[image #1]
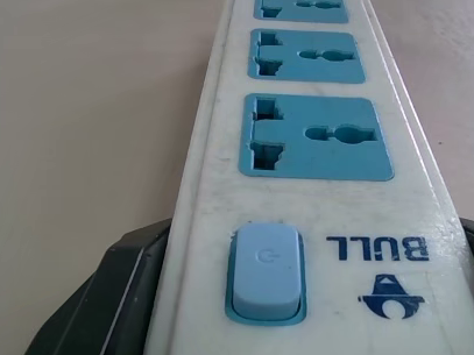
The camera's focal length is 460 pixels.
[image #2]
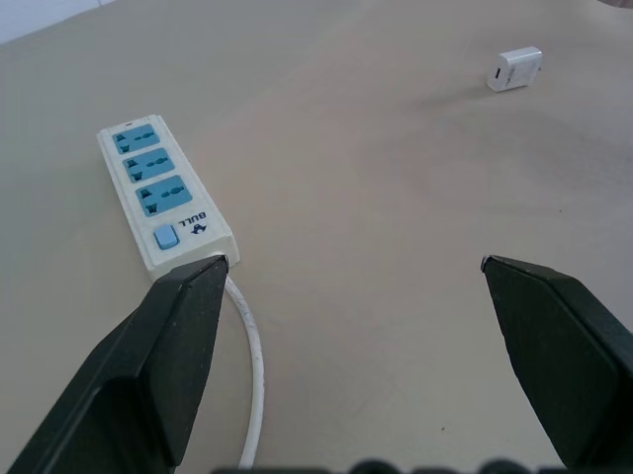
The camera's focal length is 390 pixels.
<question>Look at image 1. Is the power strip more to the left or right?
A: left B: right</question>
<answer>B: right</answer>
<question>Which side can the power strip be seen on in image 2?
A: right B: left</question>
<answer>B: left</answer>
